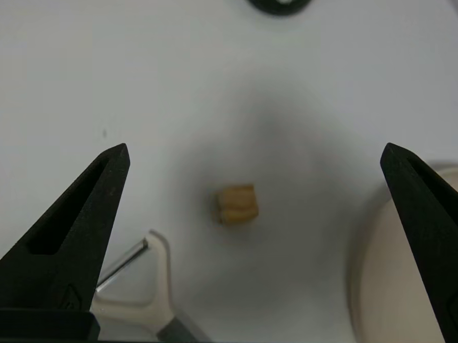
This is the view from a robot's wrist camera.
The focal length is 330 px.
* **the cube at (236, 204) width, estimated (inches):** 1.3
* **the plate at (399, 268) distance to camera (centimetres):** 28.3
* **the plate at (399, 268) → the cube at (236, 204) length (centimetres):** 15.4
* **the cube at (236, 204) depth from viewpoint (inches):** 10.1
